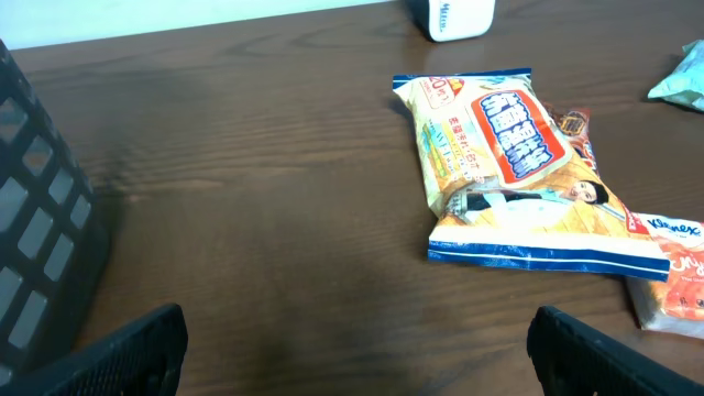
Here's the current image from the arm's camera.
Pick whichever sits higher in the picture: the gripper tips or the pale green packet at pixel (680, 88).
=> the pale green packet at pixel (680, 88)
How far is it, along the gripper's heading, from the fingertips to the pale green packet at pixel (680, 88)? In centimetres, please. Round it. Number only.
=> 28
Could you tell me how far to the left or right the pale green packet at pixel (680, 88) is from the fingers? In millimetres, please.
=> right by 311
